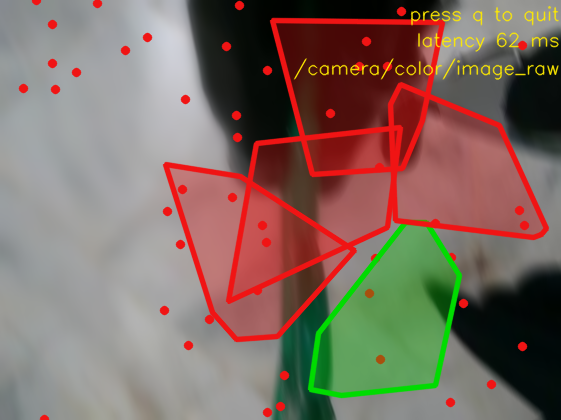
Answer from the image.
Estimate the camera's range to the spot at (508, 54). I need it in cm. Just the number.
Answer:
34
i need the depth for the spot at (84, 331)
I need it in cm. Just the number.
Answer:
64
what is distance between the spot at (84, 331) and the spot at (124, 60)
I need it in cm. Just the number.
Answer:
49
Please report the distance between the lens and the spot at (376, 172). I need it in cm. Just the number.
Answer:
63
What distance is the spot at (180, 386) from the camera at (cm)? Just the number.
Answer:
66
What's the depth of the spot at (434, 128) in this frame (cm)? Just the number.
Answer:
63
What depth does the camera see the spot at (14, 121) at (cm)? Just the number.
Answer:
60
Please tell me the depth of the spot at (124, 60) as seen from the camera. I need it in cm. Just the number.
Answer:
59
